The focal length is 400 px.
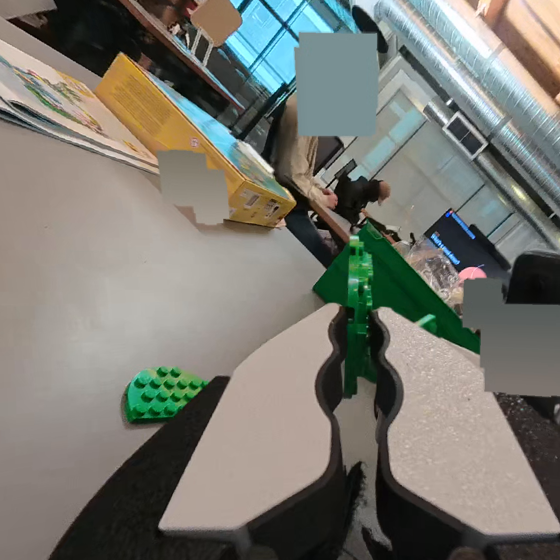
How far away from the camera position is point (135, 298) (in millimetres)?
261

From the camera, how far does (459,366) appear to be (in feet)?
0.296

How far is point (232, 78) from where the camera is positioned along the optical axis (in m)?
5.272

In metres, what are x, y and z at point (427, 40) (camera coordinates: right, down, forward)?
(1.915, -2.878, 5.192)

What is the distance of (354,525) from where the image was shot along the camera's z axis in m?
0.217

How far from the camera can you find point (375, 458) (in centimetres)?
30.7

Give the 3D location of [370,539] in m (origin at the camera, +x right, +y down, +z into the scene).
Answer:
(0.055, 0.156, 0.213)

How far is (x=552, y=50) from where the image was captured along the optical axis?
13.879 feet

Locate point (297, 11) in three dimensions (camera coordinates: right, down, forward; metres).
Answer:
(0.349, -3.220, 5.605)

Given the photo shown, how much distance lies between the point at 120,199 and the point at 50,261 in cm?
14.0

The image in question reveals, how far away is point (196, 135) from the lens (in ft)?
1.699

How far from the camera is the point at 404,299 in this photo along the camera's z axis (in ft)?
1.818

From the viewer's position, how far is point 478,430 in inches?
2.78
